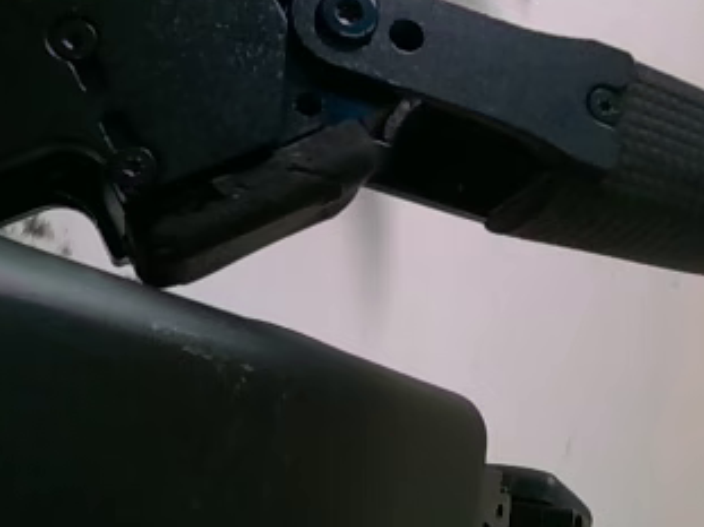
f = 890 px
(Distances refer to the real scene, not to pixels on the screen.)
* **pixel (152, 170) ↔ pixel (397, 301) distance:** 0.227 m.
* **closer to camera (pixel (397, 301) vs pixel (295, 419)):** Pixel (295, 419).
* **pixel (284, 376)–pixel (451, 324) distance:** 0.268 m.
